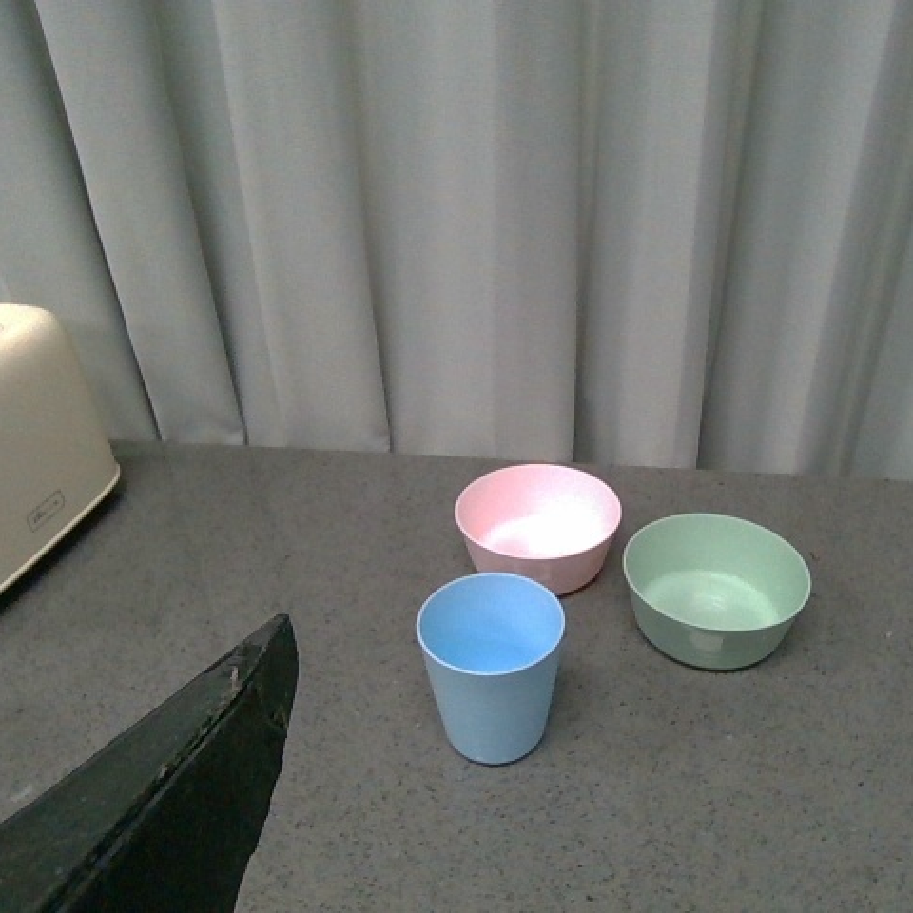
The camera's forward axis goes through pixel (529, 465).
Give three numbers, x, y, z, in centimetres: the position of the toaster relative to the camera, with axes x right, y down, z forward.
(-35.8, -1.2, 52.4)

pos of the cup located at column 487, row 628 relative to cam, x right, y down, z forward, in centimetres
(-2.4, 9.4, 43.7)

